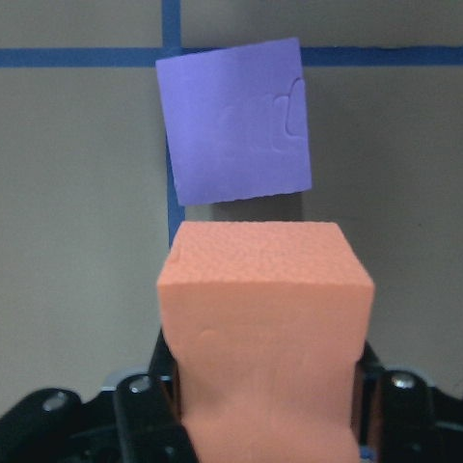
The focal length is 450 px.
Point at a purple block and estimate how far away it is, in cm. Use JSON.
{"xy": [234, 106], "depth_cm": 17.4}
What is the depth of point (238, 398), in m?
0.125
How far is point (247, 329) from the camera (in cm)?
11.9
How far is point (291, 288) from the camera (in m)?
0.115
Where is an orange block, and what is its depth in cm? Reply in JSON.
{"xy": [264, 301], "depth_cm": 11.6}
